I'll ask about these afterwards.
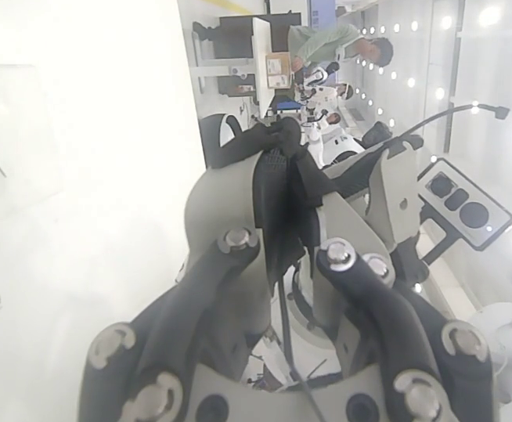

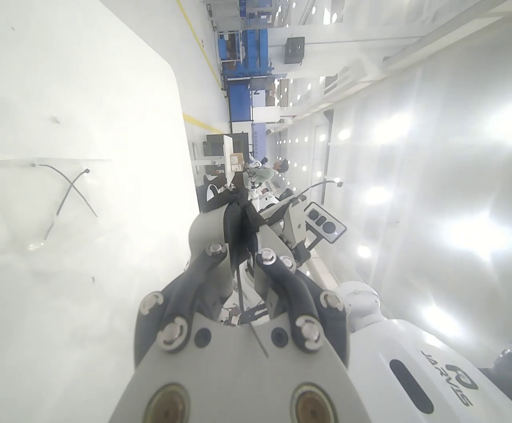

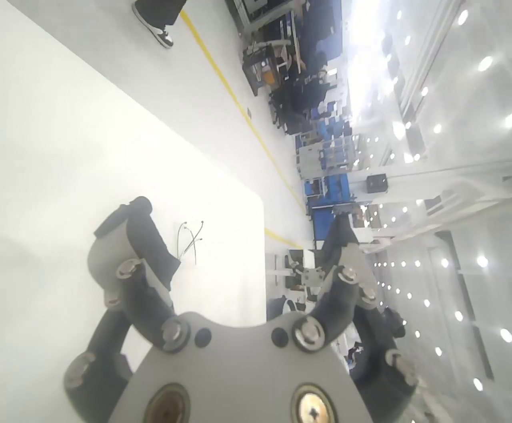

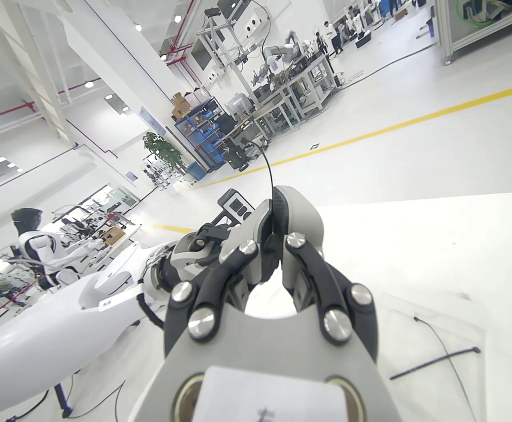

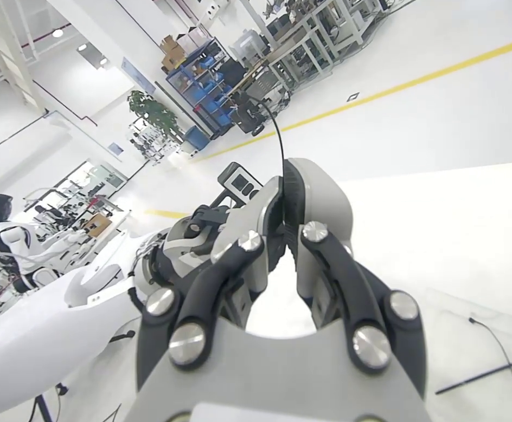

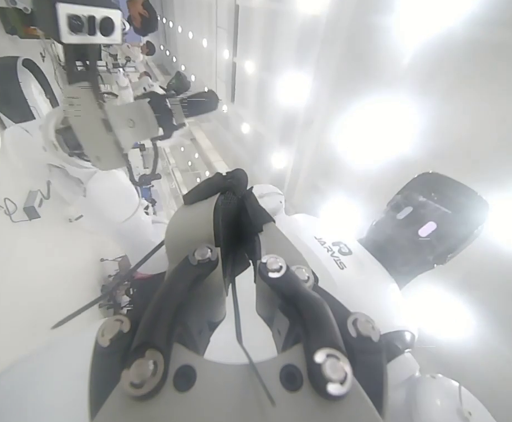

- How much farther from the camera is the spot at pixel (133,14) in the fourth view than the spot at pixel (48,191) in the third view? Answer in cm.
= 386.5
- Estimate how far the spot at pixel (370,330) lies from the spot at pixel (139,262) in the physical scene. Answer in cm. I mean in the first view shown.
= 44.8
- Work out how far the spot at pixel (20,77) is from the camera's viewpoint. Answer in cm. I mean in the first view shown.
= 29.8
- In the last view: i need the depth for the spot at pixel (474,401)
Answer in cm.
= 34.8
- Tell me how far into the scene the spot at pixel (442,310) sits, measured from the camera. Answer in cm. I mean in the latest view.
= 318.7
